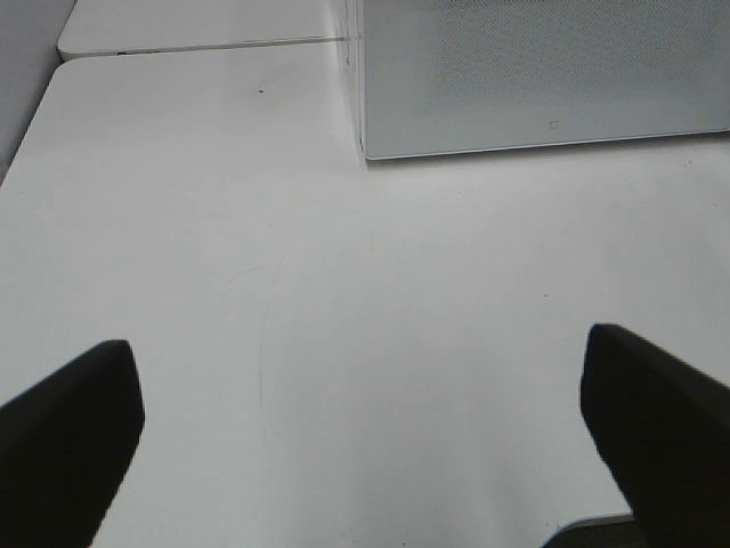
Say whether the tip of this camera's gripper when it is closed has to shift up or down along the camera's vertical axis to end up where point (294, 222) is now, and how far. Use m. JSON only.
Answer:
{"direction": "up", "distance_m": 0.056}

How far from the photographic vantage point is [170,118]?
0.60m

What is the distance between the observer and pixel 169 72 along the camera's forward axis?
26.10 inches

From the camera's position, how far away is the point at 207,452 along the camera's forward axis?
36.4 cm

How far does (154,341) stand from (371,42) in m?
0.28

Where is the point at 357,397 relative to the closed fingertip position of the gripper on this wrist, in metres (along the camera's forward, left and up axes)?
(0.265, 0.004, -0.070)

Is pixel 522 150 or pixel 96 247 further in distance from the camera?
pixel 522 150

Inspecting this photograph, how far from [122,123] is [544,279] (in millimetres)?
453

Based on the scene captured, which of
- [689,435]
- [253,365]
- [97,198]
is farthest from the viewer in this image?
[97,198]

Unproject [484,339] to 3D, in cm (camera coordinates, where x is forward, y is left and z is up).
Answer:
(41.4, -8.9, -6.6)

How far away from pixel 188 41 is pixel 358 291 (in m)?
0.44

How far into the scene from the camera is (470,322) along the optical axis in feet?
1.39

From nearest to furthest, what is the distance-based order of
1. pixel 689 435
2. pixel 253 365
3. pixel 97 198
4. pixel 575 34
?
1. pixel 689 435
2. pixel 253 365
3. pixel 575 34
4. pixel 97 198

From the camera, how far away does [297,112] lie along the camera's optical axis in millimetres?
605

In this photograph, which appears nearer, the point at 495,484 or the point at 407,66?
the point at 495,484

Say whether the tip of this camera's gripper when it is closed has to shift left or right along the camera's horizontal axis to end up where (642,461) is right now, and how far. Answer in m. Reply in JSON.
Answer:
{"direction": "right", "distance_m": 0.050}

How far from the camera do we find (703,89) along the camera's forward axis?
1.646 feet

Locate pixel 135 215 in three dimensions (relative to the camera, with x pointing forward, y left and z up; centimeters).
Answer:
(50.8, 20.5, 3.0)

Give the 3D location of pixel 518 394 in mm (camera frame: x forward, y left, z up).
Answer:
(385, -106, -99)

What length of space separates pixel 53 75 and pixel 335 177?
15.18 inches

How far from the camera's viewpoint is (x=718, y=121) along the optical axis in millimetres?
532

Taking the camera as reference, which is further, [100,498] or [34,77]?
[34,77]

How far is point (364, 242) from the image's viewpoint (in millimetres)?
480

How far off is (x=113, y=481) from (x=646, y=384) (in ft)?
0.33

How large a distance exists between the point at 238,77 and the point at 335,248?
0.29 meters

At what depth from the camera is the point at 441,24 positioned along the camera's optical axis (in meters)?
0.43

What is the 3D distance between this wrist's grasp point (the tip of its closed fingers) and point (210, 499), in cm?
27.1
